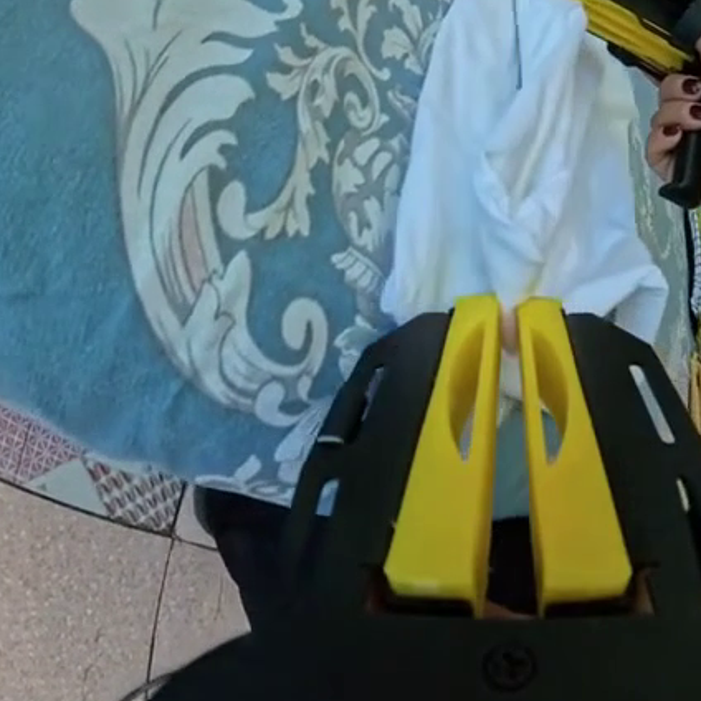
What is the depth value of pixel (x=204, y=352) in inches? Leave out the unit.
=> 5.1
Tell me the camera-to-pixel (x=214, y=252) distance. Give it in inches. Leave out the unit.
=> 5.0
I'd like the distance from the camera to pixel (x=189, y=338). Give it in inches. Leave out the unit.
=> 4.9
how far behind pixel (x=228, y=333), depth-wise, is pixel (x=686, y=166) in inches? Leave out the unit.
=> 3.0
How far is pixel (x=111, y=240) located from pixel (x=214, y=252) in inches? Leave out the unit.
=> 1.1
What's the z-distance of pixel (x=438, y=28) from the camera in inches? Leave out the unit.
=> 8.5
